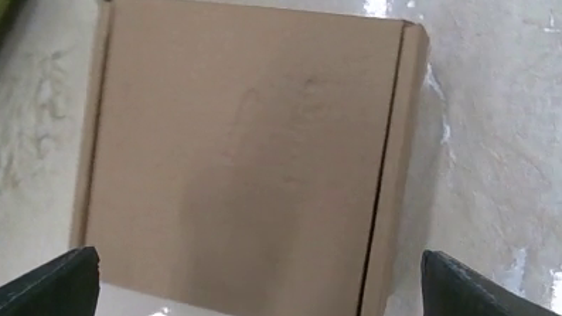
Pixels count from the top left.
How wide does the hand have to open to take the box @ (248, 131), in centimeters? Roughly 11.2 centimeters.
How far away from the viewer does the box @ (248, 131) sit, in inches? The camera is 7.1 inches from the box @ (248, 131).
